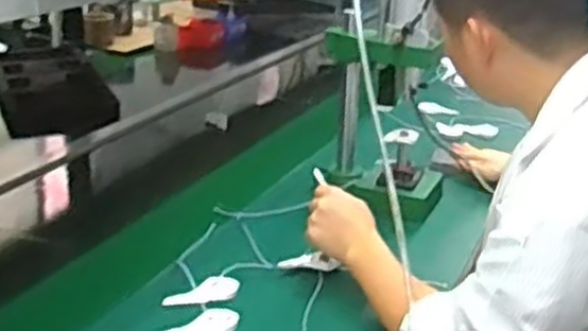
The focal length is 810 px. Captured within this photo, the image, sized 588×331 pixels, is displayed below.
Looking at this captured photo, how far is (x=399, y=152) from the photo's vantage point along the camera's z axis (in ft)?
4.417

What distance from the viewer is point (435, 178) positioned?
1.385m

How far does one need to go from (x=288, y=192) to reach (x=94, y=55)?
114.7cm

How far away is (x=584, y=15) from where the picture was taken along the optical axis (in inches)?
34.73

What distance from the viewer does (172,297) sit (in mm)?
1078

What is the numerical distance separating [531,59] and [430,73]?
1156 mm

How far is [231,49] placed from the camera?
8.187 feet

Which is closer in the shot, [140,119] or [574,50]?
[574,50]

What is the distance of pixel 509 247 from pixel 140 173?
190.4 cm

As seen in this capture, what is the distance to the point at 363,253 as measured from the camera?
3.434 feet

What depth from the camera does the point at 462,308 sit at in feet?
2.910

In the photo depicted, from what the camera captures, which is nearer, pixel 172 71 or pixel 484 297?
pixel 484 297

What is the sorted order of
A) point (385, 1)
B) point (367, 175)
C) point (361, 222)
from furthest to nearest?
point (367, 175) → point (385, 1) → point (361, 222)

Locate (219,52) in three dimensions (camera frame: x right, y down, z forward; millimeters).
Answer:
(-218, -341, 2456)

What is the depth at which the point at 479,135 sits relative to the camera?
1.718 metres

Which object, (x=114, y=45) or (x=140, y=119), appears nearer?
(x=140, y=119)

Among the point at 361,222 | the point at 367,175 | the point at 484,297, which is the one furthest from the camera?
the point at 367,175

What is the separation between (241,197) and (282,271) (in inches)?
10.29

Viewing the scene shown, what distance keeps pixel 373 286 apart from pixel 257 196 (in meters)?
0.412

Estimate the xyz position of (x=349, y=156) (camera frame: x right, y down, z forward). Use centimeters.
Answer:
(9.9, -1.6, 140.4)

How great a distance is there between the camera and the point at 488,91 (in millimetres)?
937

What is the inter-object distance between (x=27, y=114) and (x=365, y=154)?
0.836 m

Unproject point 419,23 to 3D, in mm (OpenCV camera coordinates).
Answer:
(198, -224, 1247)
